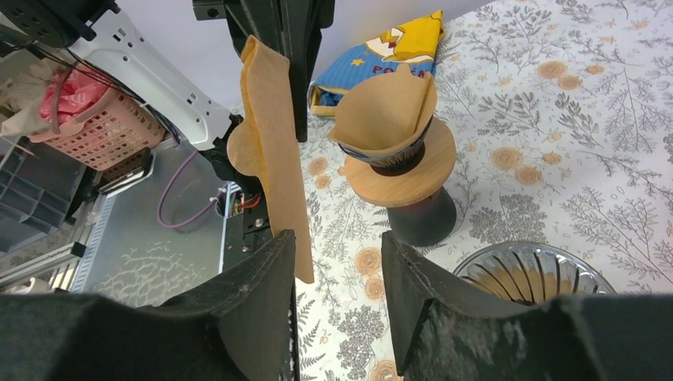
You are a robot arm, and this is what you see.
Which of these is closer to the viewer: the point at (310, 45) or the point at (82, 113)? Answer in a sentence.
Out of the point at (310, 45) and the point at (82, 113), closest to the camera is the point at (310, 45).
Which of these is closer to the viewer: the point at (336, 261) or the point at (94, 98)? Answer in a sentence.
Out of the point at (336, 261) and the point at (94, 98), closest to the camera is the point at (336, 261).
Which of these is closer to the viewer: the point at (217, 193) or the point at (399, 100)? Answer in a sentence.
Out of the point at (217, 193) and the point at (399, 100), closest to the camera is the point at (399, 100).
